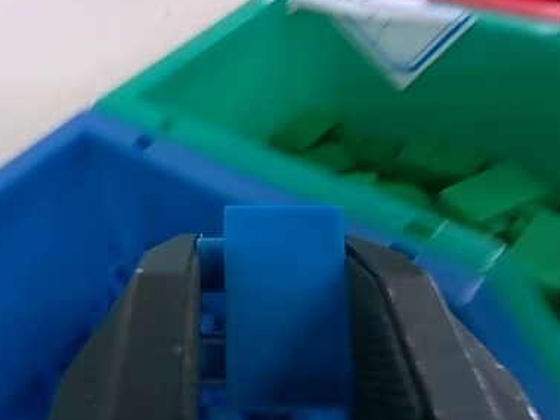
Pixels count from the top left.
Can you tell how far the blue block at (280, 306) is from the camera? Roughly is fine.
The depth is 0.09 m.
What's the spatial distance between the spot at (407, 86) and the spot at (374, 246)? Roughly is fine.
roughly 0.19 m
What distance separates the spot at (407, 86) from the camera? Roughly is fine.
About 0.26 m.
What is the depth value of the spot at (294, 122)? Roughly is fine.
Looks like 0.29 m.
Determine the distance from the blue block at (280, 306) to the spot at (79, 119). Roughly is fine.
0.14 m
In this photo, does the spot at (308, 346) lie less than 0.04 m from the point the shot was taken from? (yes/no)
no
Straight-line distance, the spot at (294, 122) to the spot at (308, 346)? Roughly is fine.
My estimate is 0.21 m.
What's the depth to the spot at (374, 246)? Roughly is fine.
0.09 m from the camera.
